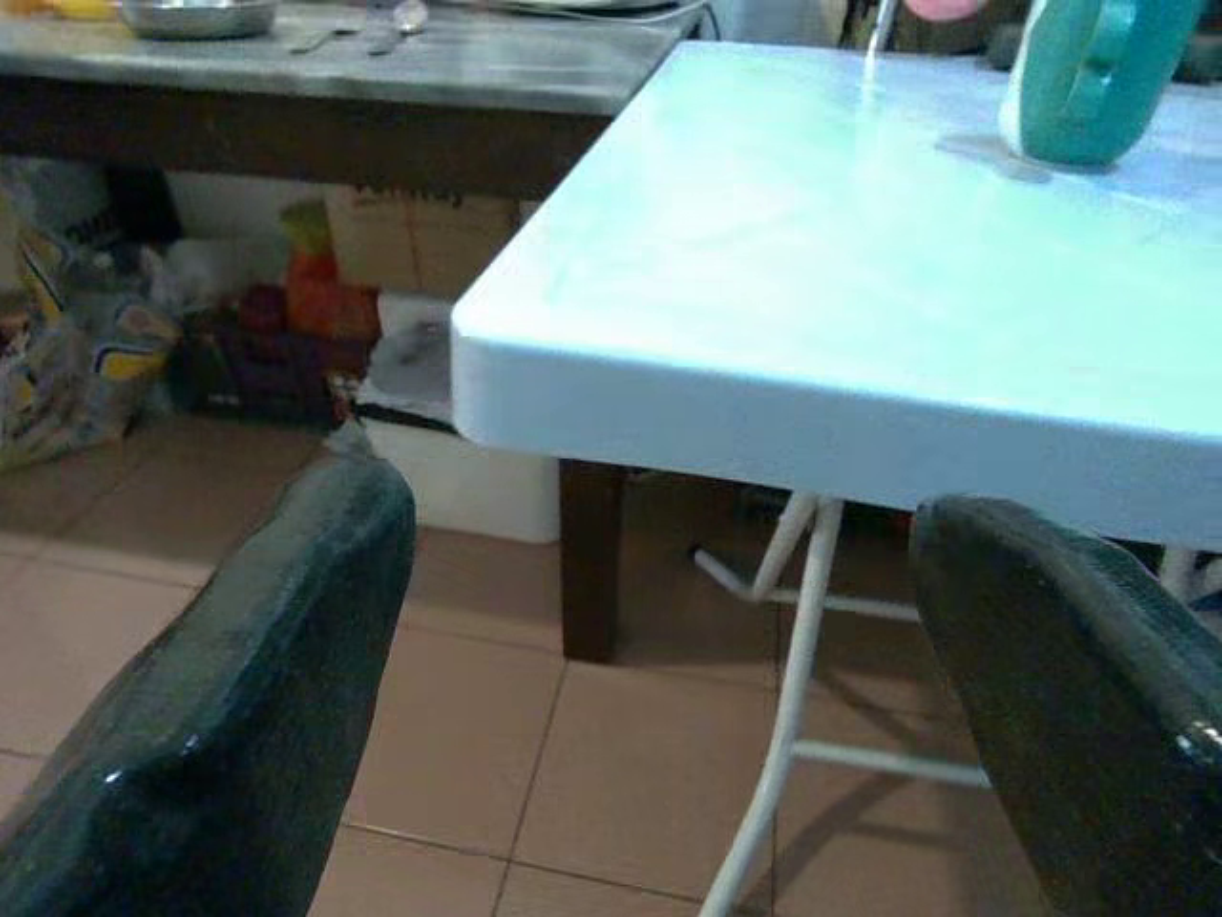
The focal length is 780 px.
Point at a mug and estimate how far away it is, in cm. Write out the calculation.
Location: (1087, 77)
Opposite edges: (1019, 51), (1162, 93)
Size in the image = sqrt((1162 - 1019)^2 + (93 - 51)^2) = 149 px
Real size ≈ 7.9 cm
Distance = focal length * real size / size in the image = 780 * 7.9 / 149 = 41.4 cm
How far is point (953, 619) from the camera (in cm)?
9.2
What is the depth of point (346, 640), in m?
0.08
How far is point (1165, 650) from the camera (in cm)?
6.4
